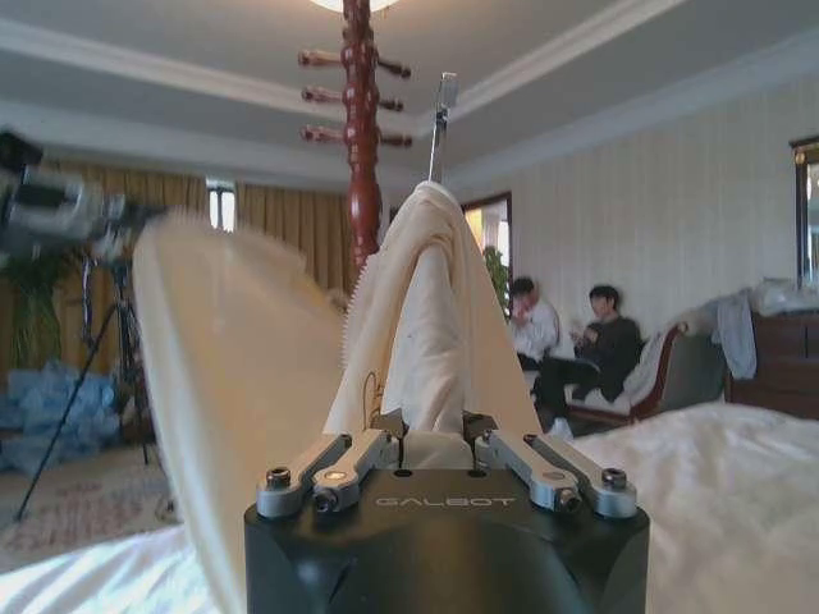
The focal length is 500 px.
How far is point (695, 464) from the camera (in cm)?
102.4
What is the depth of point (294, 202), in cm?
542.5
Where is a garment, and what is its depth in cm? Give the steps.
Position in the image: (535, 338)
Edges: (526, 317), (549, 349)
Apparent span = √((549 - 526)² + (349 - 317)²) = 39 px
Real span ≈ 35.3 cm
Distance from the camera = focal length · real span / apparent span = 500 · 35.3 / 39 = 452.6 cm
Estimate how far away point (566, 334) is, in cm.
440.7
